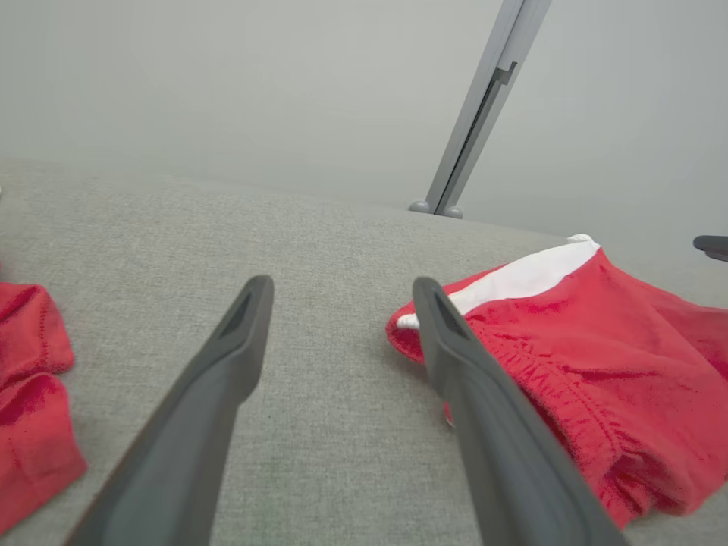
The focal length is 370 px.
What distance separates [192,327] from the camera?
20.2 cm

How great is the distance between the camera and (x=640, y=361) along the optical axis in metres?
0.184

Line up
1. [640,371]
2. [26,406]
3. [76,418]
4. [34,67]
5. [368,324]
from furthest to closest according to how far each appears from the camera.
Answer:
[34,67] > [368,324] > [640,371] > [76,418] > [26,406]

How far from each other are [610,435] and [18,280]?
30.3 cm

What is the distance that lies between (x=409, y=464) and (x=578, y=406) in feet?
0.257

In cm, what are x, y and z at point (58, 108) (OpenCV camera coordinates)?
(-48.4, -26.1, 54.5)

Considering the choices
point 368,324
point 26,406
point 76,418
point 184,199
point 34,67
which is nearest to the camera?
point 26,406

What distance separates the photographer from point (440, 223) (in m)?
0.392

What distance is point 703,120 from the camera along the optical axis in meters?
0.651

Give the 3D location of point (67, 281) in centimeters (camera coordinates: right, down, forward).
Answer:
(-17.5, 0.5, 20.8)

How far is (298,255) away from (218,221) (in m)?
0.076

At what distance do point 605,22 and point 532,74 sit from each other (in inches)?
4.83

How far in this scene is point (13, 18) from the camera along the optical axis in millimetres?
464

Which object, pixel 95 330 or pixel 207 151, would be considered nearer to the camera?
pixel 95 330

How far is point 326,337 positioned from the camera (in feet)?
0.720

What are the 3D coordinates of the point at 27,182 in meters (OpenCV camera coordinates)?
(-0.279, -0.075, 0.285)

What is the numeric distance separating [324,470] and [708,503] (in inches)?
8.20

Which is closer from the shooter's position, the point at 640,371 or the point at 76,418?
the point at 76,418

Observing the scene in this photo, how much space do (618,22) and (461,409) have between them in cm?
72.4

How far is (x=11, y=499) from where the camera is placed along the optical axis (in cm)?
11.5

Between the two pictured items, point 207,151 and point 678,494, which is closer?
point 678,494

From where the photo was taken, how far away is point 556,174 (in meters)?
0.702

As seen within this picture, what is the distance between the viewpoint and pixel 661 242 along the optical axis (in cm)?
82.5
